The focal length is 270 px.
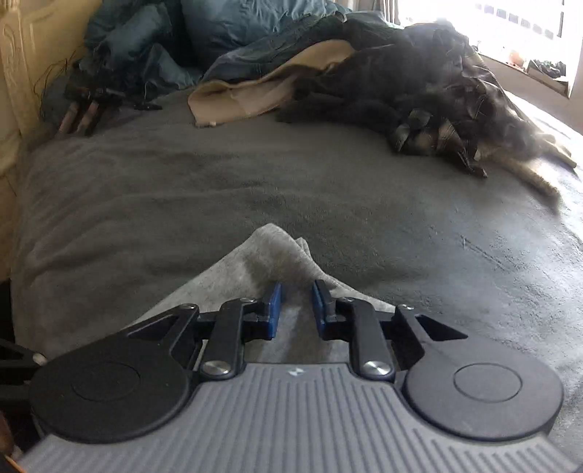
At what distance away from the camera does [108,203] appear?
0.265m

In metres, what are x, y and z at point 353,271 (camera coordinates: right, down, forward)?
(0.045, 0.037, 0.210)

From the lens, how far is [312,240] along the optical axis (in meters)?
0.234

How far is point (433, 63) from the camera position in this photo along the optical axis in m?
0.351

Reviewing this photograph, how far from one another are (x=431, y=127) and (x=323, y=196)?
0.233 metres

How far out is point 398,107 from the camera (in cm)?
38.1

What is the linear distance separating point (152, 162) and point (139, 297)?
0.217 meters

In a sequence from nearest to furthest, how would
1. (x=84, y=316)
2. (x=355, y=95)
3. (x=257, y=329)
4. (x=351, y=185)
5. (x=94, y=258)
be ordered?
(x=257, y=329)
(x=84, y=316)
(x=94, y=258)
(x=351, y=185)
(x=355, y=95)

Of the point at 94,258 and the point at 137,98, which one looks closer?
the point at 94,258

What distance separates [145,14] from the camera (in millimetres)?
512

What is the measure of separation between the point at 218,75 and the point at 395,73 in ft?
1.182

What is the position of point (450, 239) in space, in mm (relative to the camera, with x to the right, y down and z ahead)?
(150, 15, 235)

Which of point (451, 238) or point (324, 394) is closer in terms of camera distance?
point (324, 394)

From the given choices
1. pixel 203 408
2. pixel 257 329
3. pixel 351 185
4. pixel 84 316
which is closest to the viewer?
pixel 203 408

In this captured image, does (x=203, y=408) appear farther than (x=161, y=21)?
No

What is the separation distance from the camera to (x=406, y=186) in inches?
11.78

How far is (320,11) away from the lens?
0.792 meters

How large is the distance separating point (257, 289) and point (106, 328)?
129mm

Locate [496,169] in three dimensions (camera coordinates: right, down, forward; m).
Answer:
(0.323, -0.090, 0.346)

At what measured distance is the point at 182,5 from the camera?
544 mm

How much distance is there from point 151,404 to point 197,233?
210 millimetres

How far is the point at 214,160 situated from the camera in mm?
331

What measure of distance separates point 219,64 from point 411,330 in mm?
617
